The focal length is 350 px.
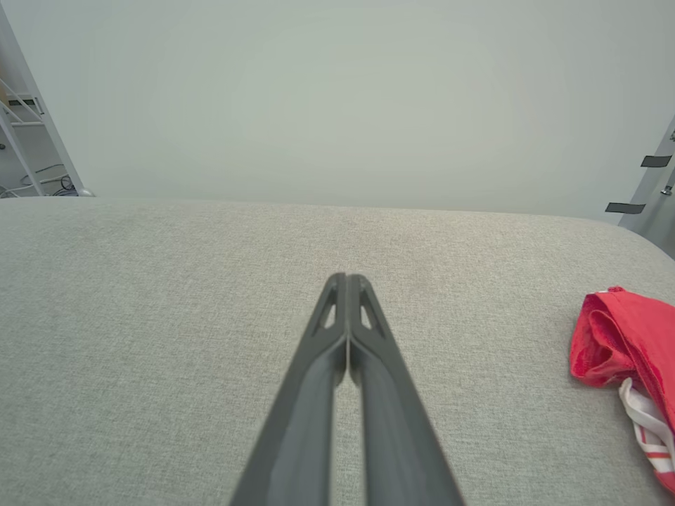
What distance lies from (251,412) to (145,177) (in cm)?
71.3

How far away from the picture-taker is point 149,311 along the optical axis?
31.3cm

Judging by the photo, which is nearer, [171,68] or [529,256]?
[529,256]

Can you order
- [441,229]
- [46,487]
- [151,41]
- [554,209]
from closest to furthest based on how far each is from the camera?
[46,487] < [441,229] < [151,41] < [554,209]

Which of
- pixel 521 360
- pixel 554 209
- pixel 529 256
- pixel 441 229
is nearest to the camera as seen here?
pixel 521 360

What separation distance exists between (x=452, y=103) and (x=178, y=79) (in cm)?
49.1

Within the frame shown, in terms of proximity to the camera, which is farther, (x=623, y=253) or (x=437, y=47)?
(x=437, y=47)

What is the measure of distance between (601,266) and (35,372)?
0.55 m

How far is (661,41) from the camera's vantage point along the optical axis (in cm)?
47.8

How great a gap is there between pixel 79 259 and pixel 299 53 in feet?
1.47

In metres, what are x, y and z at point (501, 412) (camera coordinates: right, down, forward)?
(0.114, 0.111, 0.239)

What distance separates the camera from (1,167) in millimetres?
1707

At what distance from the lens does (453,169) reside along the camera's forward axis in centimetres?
64.9

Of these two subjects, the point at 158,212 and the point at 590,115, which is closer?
the point at 158,212

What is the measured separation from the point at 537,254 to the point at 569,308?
0.293 feet

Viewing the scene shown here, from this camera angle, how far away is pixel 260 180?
0.73m

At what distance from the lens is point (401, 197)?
0.70m

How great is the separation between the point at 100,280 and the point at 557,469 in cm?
41.5

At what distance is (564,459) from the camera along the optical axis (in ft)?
0.70

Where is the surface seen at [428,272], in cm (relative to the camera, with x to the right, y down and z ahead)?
(9.4, 2.0, 35.7)

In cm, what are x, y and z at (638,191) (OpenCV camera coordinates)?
(54.8, -11.2, 61.9)

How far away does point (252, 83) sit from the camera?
2.005 feet

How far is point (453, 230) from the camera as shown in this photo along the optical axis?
0.44m
